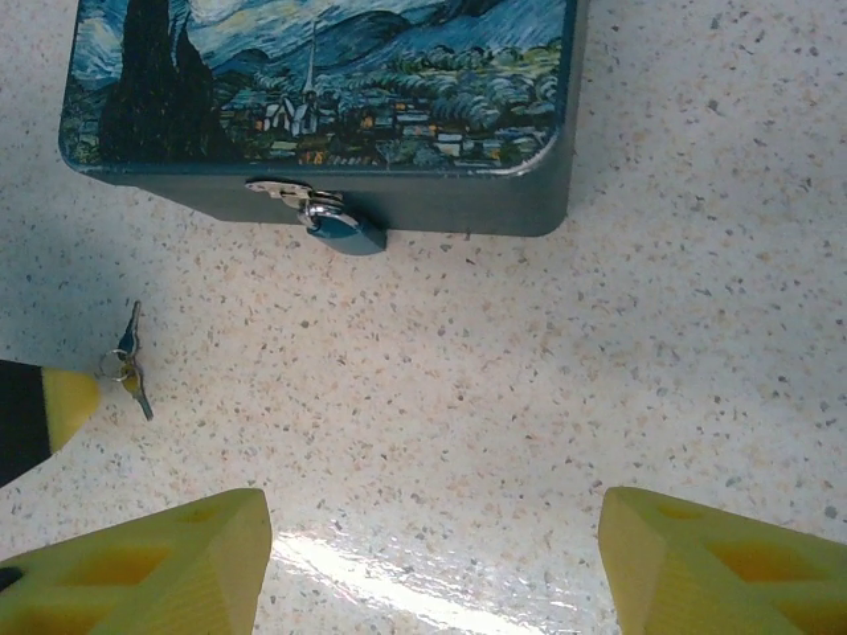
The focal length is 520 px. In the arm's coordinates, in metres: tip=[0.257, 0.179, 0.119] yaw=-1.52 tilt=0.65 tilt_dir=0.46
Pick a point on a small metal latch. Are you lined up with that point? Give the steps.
Small metal latch: at (342, 230)
Where the gripper would land if it went straight down: (516, 448)
Gap right in the picture: about -0.060 m
Gap up in the picture: about 0.083 m
Picture right, in the arm's axes = (cos(yaw), sin(yaw)) = (cos(-1.52), sin(-1.52)) = (0.051, -0.999)
Picture up, in the arm's axes = (-sin(yaw), cos(yaw)) = (0.999, 0.051)
Move = gap right * picture right + gap up * picture up = -0.060 * (0.051, -0.999) + 0.083 * (0.999, 0.051) = (0.080, 0.064) m
Target = tip + move = (0.257, 0.179) + (0.080, 0.064) = (0.337, 0.243) m
Length of the move = sqrt(0.080^2 + 0.064^2) = 0.102 m
Lined up (within 0.02 m)? 0.102 >= 0.02, so no
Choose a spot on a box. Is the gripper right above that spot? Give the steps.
Box: at (428, 111)
Where the gripper would land if it went straight down: (516, 448)
Gap right in the picture: about -0.010 m
Gap up in the picture: about 0.097 m
Picture right, in the arm's axes = (cos(yaw), sin(yaw)) = (cos(-1.52), sin(-1.52)) = (0.051, -0.999)
Picture up, in the arm's axes = (-sin(yaw), cos(yaw)) = (0.999, 0.051)
Move = gap right * picture right + gap up * picture up = -0.010 * (0.051, -0.999) + 0.097 * (0.999, 0.051) = (0.096, 0.015) m
Target = tip + move = (0.257, 0.179) + (0.096, 0.015) = (0.353, 0.194) m
Length of the move = sqrt(0.096^2 + 0.015^2) = 0.097 m
Lined up (within 0.02 m)? 0.097 >= 0.02, so no
